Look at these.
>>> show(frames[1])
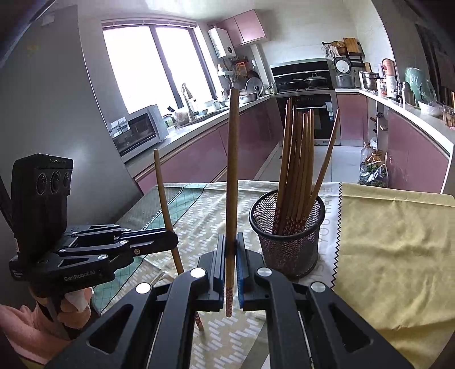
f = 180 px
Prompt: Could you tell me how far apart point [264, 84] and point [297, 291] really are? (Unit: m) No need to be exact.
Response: 3.0

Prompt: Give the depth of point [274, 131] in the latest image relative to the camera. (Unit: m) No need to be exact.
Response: 2.3

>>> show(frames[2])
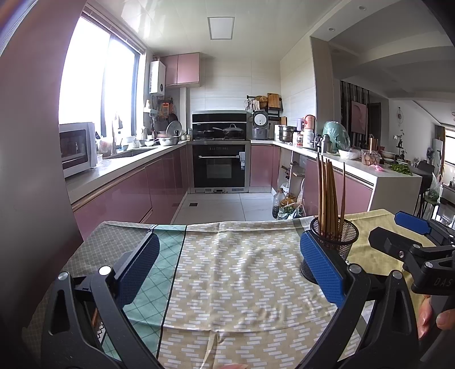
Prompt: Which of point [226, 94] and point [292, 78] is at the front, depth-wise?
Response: point [292, 78]

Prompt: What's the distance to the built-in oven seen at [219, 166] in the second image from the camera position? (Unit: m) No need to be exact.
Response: 2.5

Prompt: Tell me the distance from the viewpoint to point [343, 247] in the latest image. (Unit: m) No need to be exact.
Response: 0.2

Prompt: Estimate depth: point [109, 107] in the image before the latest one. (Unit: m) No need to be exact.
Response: 1.0

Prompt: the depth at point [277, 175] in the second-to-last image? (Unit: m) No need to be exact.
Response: 1.8

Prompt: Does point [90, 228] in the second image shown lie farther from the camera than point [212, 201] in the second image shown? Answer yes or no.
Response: no

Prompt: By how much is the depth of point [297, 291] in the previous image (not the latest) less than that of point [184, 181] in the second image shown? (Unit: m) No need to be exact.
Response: 2.3

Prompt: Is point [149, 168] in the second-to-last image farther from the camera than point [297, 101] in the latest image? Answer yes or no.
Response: no

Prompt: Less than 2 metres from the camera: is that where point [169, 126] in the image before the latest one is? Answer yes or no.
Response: yes

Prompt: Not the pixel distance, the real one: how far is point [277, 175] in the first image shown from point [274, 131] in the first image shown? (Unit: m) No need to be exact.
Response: 0.9

